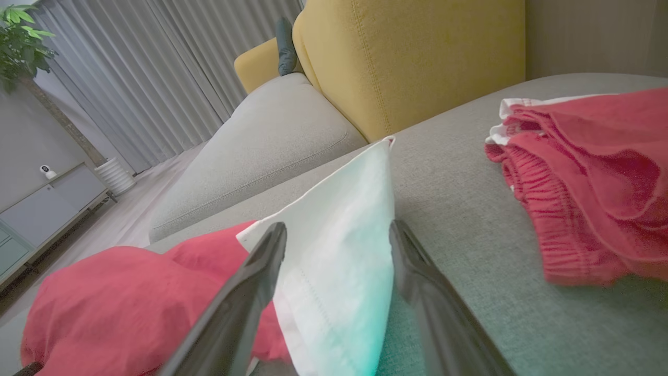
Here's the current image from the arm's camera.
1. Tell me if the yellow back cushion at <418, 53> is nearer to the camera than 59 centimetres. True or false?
true
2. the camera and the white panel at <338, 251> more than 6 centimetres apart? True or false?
true
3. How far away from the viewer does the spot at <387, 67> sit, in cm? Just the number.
43.0
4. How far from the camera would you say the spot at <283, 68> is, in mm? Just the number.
2128
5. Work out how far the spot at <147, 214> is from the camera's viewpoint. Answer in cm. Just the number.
189.1
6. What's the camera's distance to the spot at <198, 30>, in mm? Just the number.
2894
